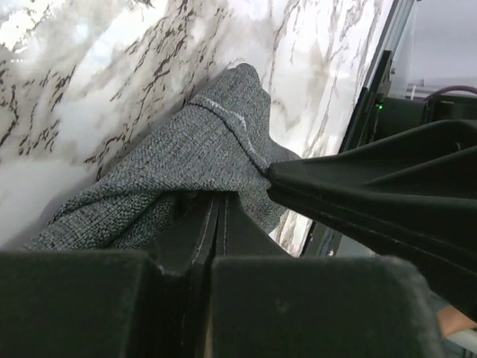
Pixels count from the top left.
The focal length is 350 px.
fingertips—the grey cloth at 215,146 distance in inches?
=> 1.2 in
